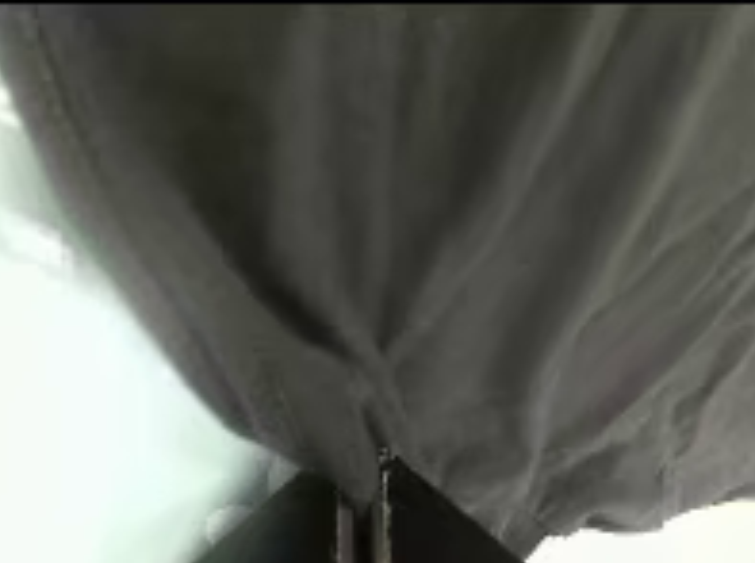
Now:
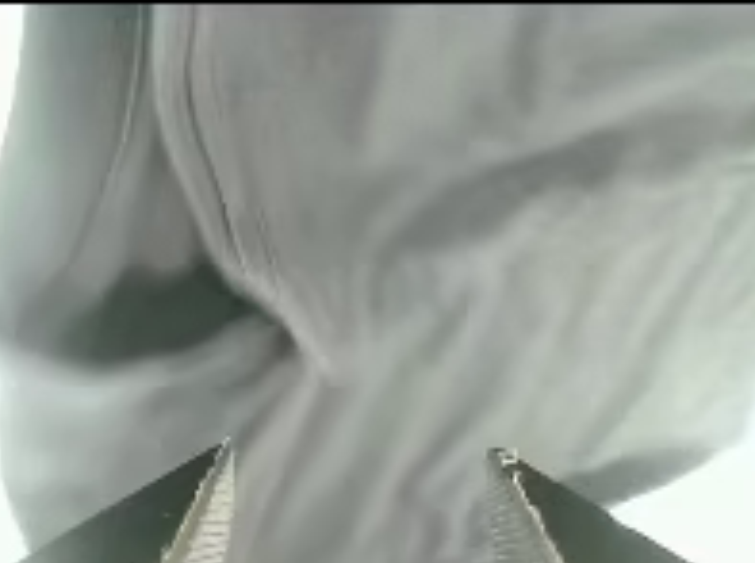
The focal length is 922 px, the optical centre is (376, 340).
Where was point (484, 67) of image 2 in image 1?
out of view
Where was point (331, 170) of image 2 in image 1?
out of view
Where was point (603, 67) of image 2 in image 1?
out of view
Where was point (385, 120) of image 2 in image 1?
out of view
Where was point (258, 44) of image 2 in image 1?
out of view
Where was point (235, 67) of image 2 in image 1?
out of view
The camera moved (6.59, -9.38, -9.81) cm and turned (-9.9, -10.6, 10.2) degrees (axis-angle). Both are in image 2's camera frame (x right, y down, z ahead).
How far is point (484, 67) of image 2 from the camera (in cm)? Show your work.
Match in image 1: out of view, so can't triangulate
Depth by eye: about 24.7 cm
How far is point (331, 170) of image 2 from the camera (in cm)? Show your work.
Match in image 1: out of view, so can't triangulate
Depth by eye: about 23.8 cm
